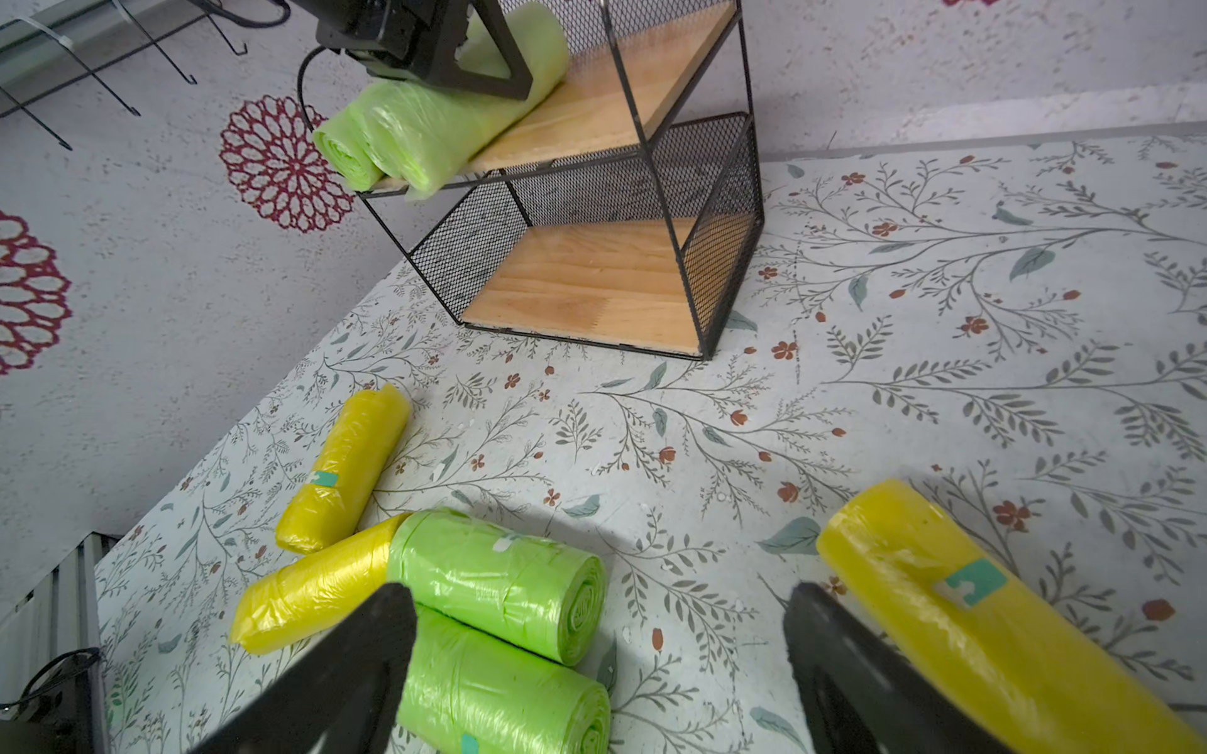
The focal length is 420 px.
<question>If the camera photo were rotated 360 degrees, which side of the yellow trash-bag roll seen at [320, 519] would the green roll seen at [522, 587] appear on: right or left?</question>
<answer>right</answer>
<question>Sweeping the yellow trash-bag roll seen at [320, 519] farther from the green roll seen at [522, 587]: fingers go on which side of the yellow trash-bag roll seen at [320, 519], right or left, in the camera view?</question>
<answer>right</answer>
